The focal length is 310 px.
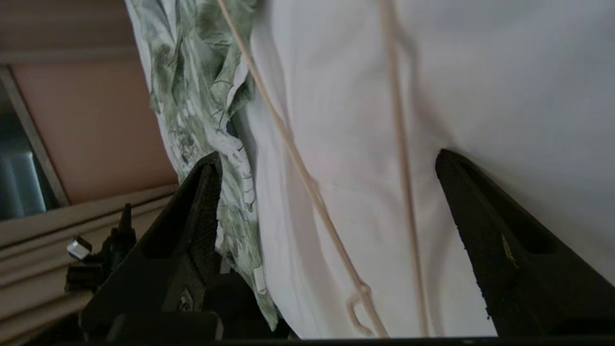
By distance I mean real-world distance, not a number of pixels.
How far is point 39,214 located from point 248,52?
61.13 inches

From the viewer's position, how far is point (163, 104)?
534 mm

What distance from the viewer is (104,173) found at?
142.3 cm

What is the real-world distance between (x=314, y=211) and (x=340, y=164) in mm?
43

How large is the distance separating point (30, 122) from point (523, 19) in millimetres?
1765

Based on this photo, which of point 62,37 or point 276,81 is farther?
point 62,37

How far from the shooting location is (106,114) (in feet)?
4.532

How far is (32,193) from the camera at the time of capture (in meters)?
1.415

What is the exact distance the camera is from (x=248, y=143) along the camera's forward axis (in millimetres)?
288

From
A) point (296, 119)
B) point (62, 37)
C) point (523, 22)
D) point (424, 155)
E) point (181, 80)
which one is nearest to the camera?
point (523, 22)

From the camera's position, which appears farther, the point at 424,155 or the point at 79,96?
the point at 79,96

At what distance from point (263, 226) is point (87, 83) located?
1.451 meters

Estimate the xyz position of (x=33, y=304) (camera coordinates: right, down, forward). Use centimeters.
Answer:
(-111.6, 53.1, 124.9)

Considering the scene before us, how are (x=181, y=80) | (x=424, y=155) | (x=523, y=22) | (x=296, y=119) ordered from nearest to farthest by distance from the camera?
(x=523, y=22) → (x=424, y=155) → (x=296, y=119) → (x=181, y=80)

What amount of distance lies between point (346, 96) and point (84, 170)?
1.643m

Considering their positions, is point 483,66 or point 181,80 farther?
point 181,80

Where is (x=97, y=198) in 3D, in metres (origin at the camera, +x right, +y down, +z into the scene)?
(-0.983, 0.113, 1.433)

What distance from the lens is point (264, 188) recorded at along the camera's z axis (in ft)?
0.904

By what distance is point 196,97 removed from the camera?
348mm

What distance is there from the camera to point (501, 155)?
0.276ft

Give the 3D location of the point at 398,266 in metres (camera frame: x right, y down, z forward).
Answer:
(0.040, 0.041, 0.137)

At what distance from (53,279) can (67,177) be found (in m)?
0.441

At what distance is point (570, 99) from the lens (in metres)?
0.066
